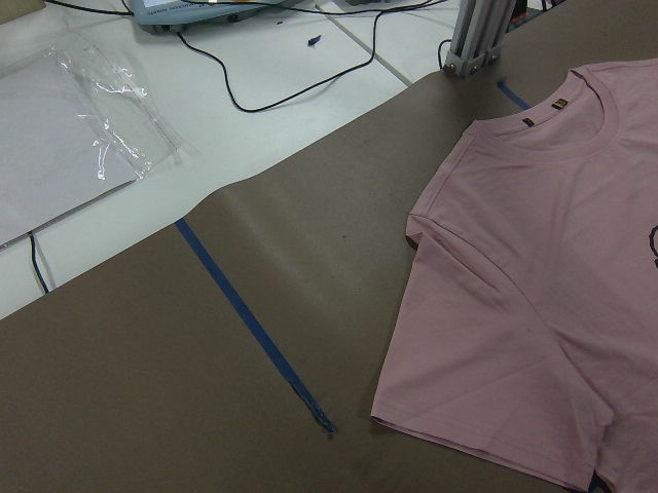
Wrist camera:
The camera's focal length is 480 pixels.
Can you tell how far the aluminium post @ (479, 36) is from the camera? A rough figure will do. 21 in.
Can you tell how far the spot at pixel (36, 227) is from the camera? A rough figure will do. 24 in.
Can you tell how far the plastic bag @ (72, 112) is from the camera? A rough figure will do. 27 in.
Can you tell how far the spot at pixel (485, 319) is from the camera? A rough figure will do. 17 in.
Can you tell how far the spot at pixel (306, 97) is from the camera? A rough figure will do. 28 in.
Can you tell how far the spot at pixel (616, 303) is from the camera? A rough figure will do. 17 in.
